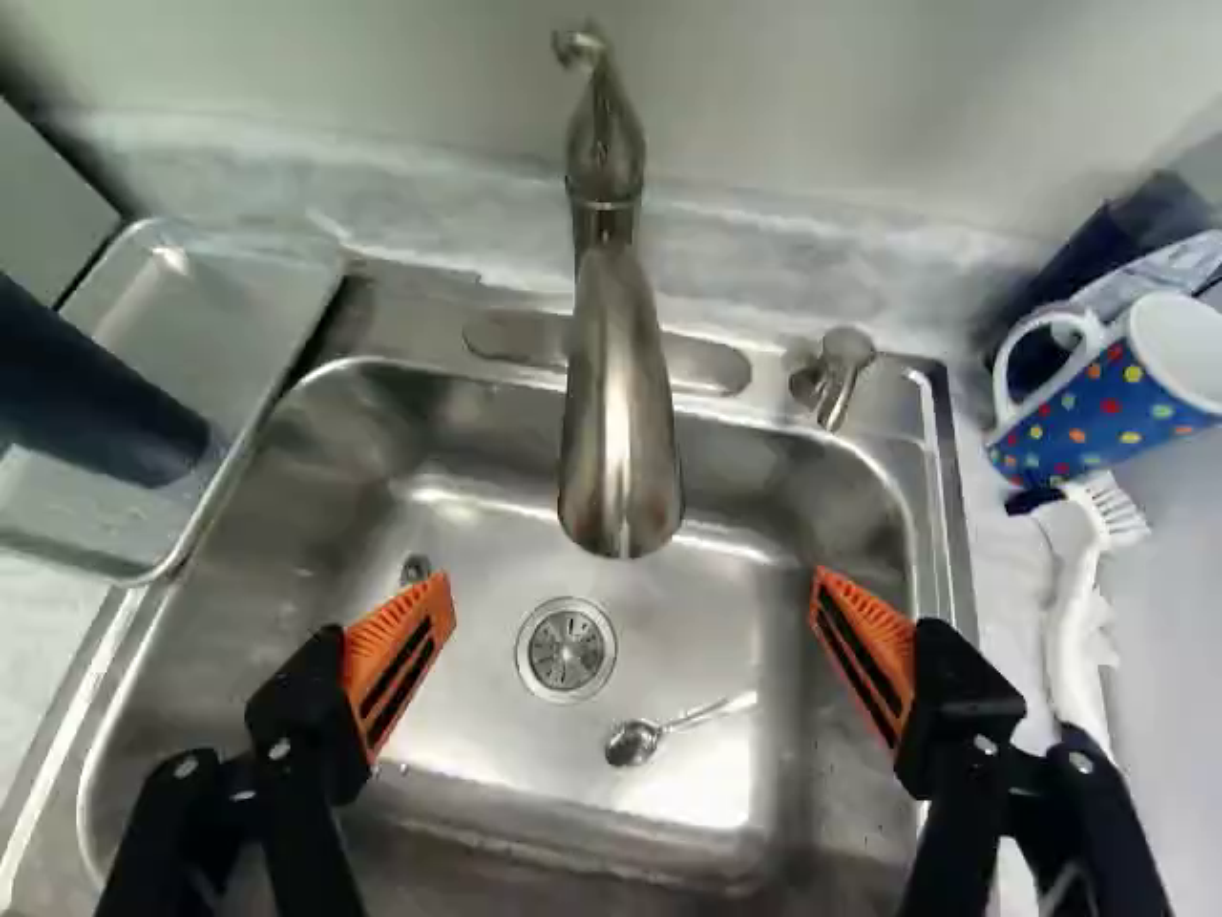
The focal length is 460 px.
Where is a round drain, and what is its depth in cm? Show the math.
Position in the image: (566, 639)
Edges: (566, 597), (566, 702)
Size in pixels = 702 − 597 = 105 px
Actual size ≈ 11.2 cm
Distance from the camera = focal length × actual size ÷ size in pixels = 460 × 11.2 ÷ 105 = 49.1 cm
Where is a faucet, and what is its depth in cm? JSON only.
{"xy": [621, 482], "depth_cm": 16.4}
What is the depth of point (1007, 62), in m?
0.265
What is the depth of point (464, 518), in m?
0.557
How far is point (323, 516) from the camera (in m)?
0.457
